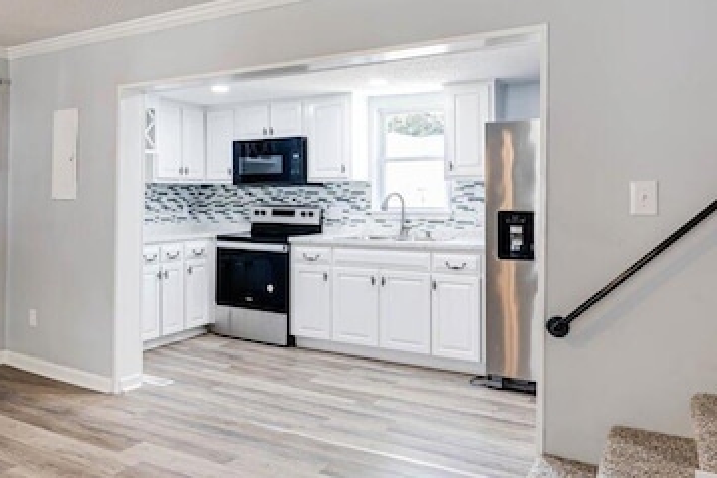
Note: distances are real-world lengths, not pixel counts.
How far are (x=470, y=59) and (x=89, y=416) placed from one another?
3.43 m

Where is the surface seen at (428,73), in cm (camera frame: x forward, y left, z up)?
(499, -52, 130)

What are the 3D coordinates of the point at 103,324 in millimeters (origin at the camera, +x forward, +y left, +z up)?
(3991, 1697, -570)

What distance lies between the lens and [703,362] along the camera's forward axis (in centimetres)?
260

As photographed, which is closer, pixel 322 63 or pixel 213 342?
pixel 322 63

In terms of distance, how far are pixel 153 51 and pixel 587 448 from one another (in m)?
3.11

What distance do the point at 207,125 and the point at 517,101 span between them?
291 centimetres

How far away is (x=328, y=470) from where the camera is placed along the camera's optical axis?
10.0 feet

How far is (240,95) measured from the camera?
5630 millimetres

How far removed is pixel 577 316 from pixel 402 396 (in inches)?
69.6

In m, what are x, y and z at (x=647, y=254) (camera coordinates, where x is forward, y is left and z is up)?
(2.62, -1.07, -0.05)

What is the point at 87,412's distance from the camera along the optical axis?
3.59 metres

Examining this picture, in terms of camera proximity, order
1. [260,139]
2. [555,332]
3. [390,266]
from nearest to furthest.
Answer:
1. [555,332]
2. [390,266]
3. [260,139]

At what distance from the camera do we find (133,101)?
13.0ft

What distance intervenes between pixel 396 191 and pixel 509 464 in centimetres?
308

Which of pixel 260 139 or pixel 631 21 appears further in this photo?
pixel 260 139

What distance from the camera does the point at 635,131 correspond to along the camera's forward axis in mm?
2638

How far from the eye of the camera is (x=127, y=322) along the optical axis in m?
4.03

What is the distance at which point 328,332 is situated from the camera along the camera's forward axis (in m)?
5.24

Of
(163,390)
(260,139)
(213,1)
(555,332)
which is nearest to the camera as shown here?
(555,332)

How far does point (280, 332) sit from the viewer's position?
5402 mm

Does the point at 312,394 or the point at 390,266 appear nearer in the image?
the point at 312,394

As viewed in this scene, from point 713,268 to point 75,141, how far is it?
142 inches
